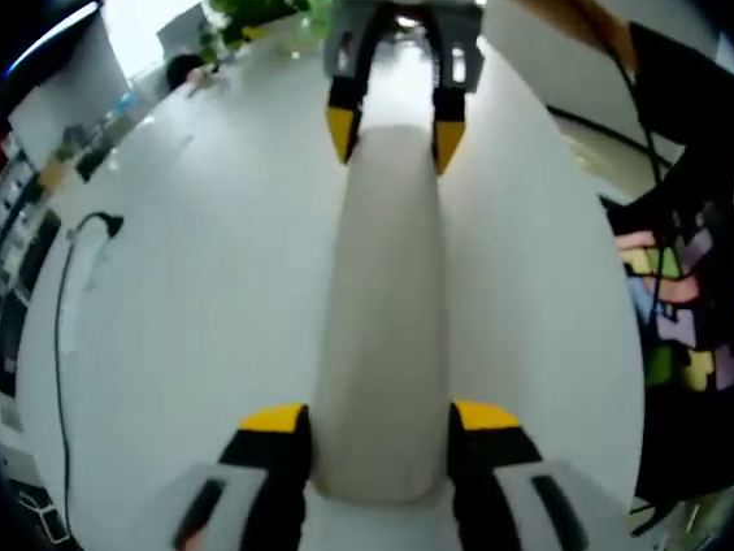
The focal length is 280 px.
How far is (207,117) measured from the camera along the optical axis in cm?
38.4

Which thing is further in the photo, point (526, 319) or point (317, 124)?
point (317, 124)

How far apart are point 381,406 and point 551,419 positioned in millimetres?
111

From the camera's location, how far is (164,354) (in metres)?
0.164

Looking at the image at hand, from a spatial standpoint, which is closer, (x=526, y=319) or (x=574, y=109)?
(x=526, y=319)

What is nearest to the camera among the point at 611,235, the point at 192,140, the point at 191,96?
the point at 611,235

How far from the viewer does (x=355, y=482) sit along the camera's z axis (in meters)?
0.078

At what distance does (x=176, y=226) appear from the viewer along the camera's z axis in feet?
0.763

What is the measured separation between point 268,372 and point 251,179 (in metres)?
0.190

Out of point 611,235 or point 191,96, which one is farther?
point 191,96

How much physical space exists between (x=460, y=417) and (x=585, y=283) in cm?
14.7

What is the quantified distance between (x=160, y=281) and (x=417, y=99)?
1.183ft

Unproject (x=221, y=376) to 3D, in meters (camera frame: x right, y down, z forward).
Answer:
(-0.097, 0.065, 0.152)

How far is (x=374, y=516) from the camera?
0.104 metres

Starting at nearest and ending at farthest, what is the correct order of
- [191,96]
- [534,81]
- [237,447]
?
[237,447], [191,96], [534,81]

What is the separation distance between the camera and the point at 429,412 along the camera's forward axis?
0.299 ft

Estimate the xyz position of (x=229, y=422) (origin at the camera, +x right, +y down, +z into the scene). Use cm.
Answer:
(-8.8, 9.1, 13.7)

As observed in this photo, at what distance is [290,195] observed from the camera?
0.733ft

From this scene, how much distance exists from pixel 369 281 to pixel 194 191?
26.5 centimetres

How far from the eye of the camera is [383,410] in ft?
0.296

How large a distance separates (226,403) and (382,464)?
115 mm

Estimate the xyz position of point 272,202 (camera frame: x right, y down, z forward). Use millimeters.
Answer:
(-83, -65, 223)

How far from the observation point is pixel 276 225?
20.8cm
